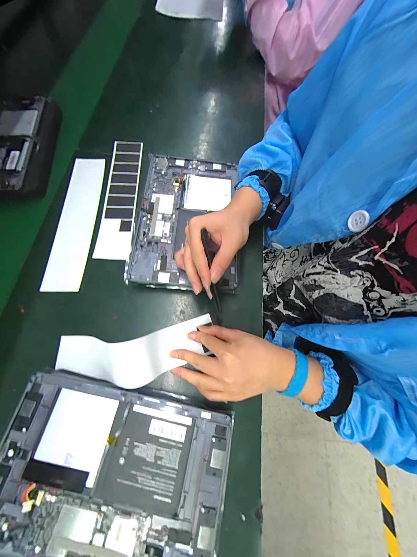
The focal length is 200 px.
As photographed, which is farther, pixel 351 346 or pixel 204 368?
pixel 204 368

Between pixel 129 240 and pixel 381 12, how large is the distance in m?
0.37

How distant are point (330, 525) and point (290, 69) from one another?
1615 mm

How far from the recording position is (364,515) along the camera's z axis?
796mm

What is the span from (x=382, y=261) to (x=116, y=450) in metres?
0.34

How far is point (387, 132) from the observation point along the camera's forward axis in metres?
0.16

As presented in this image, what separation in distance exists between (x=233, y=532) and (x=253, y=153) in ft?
1.67

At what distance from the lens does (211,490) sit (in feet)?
0.73

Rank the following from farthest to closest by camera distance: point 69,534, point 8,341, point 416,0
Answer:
point 8,341 → point 69,534 → point 416,0

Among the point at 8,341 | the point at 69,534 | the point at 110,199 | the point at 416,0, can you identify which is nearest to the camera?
the point at 416,0

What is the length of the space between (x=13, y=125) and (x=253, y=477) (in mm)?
720

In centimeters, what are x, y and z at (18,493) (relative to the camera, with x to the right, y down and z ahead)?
(-20.3, 23.0, 21.0)

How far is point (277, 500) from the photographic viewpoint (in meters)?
0.79

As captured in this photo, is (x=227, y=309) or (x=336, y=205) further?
(x=227, y=309)

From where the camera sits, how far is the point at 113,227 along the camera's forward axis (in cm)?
34.8

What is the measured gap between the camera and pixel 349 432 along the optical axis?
0.806 ft

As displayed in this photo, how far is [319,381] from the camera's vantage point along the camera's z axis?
25.2 centimetres

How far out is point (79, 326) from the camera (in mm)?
288

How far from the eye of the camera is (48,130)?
1.293 feet

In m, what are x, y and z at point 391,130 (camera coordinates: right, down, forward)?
(0.144, -0.116, 0.154)

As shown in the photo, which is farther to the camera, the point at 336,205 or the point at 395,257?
the point at 336,205

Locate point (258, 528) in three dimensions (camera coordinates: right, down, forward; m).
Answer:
(0.059, 0.293, 0.231)

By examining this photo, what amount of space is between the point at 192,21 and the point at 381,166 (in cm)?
84.7
